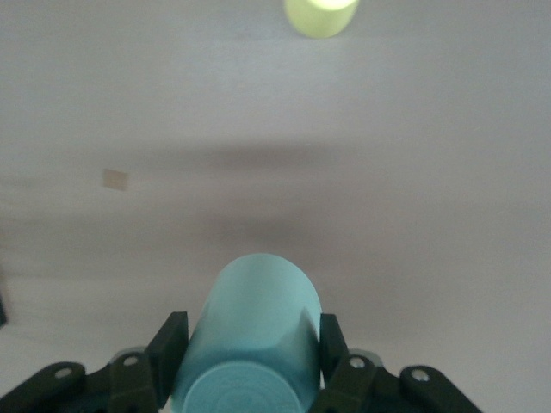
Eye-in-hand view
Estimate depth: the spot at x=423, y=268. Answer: Roughly 452 mm from the viewpoint.
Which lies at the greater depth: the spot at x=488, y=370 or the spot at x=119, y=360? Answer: The spot at x=488, y=370 is the farther one.
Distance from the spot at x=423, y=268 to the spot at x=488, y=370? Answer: roughly 221 mm
